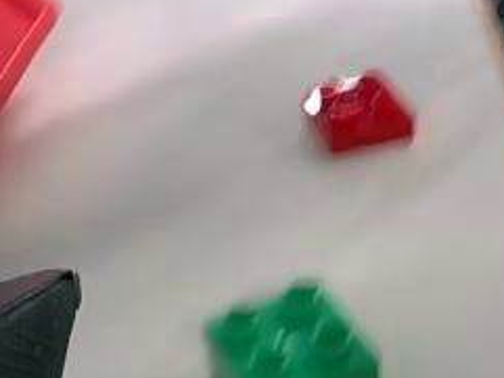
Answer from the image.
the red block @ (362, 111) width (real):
33 mm
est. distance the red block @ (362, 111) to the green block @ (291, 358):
127 mm
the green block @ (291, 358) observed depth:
194 mm
